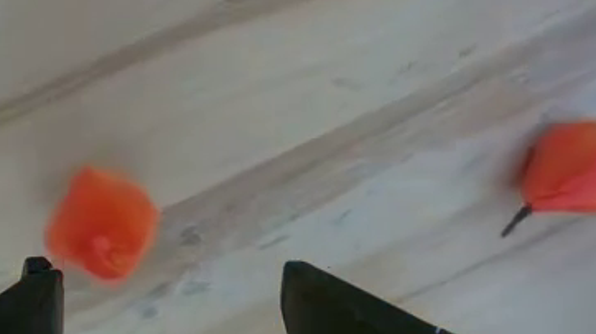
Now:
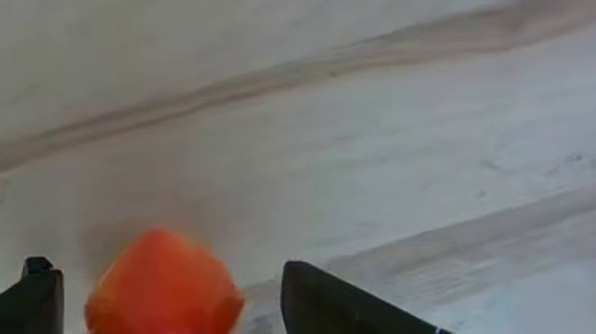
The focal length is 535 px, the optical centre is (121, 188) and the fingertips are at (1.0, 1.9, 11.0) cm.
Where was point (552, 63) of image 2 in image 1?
out of view
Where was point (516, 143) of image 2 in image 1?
[359, 62]
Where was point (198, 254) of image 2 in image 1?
[125, 182]
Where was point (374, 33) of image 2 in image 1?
out of view
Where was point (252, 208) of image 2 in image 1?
[166, 141]
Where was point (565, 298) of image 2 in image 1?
[427, 180]
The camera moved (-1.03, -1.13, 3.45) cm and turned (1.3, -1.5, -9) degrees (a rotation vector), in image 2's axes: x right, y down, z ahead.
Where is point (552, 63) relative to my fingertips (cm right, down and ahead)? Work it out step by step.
Same point in image 1: out of view, so can't triangulate
Depth ≈ 11.1 cm
Right of the camera ≈ 9.1 cm
Down from the camera ≈ -2.6 cm
From the fingertips = (right, down, depth) - fingertips = (9.1, -2.6, 11.1) - (1.0, 1.9, 11.0) = (8.1, -4.5, 0.1) cm
If I closed now, would that point be between the fingertips? no
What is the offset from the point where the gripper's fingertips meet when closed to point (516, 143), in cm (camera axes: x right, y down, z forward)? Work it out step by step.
Same point in image 1: (359, 62)
Lens distortion: small
Without the rotation = (359, 62) rotated by (-1.3, 1.5, 9) degrees = (391, 113)
Disparity in x = 391 - 516 = -125 px
Pixels from centre = 391 - 121 = 270 px
Depth = (focal length × move right - pixels from centre × move ahead) / disparity = (535 × (-1.03) - 270 × 3.45) / (-125) = (-551.05 - 931.5) / (-125) = -1482.55 / (-125) = 11.9 cm
Right of the camera = (x - centre x) × depth / focal length = (516 - 121) × 11.9 / 535 = 8.8 cm
Down from the camera = (y - centre y) × depth / focal length = (143 - 188) × 11.9 / 535 = -1.0 cm
From the fingertips = (right, down, depth) - fingertips = (8.8, -1.0, 11.9) - (1.0, 1.9, 11.0) = (7.8, -2.9, 0.9) cm
If I closed now, would that point be between the fingertips? no
